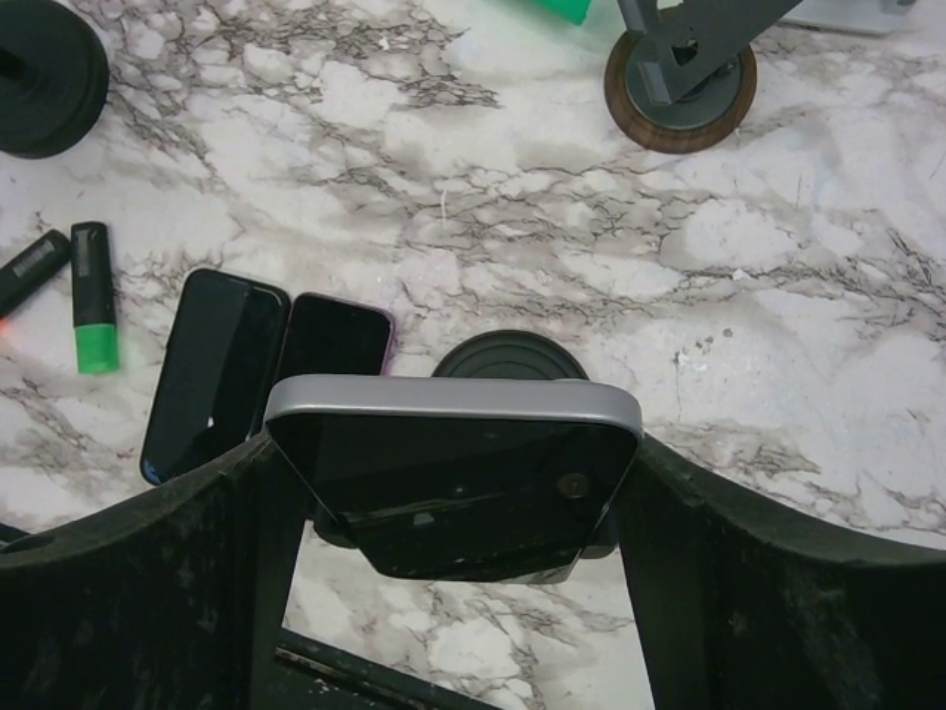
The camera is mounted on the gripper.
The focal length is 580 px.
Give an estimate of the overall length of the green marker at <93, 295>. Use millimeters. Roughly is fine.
Roughly 105 millimeters
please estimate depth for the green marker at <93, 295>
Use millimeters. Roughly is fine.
Roughly 393 millimeters
